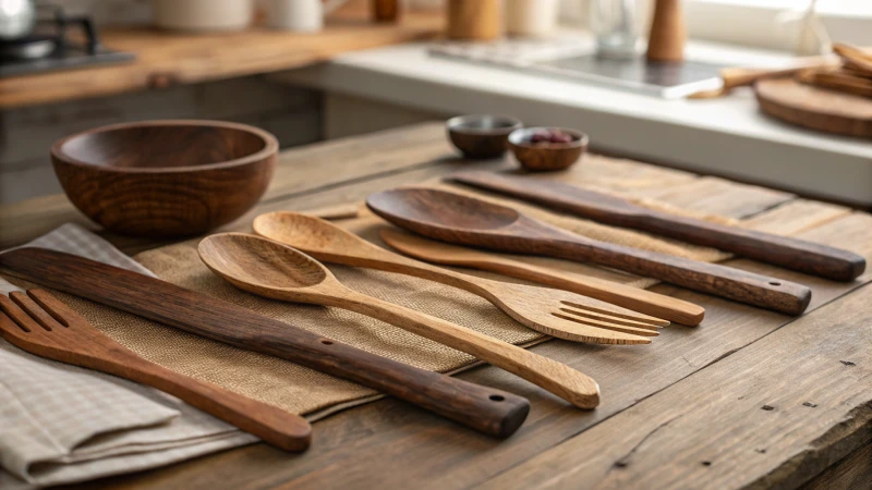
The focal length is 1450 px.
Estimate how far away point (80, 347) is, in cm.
69.8
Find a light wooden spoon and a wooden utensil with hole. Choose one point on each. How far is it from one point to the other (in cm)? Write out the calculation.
Light wooden spoon: at (499, 293), depth: about 76.7 cm
Wooden utensil with hole: at (572, 246), depth: about 84.1 cm
Difference across the image: about 5.2 cm
Depth difference = 84.1 - 76.7 = 7.4 cm
Total distance = sqrt(difference across the image^2 + depth difference^2) = sqrt(5.2^2 + 7.4^2) = 9.0 cm
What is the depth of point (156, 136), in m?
0.92
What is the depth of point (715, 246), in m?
0.86
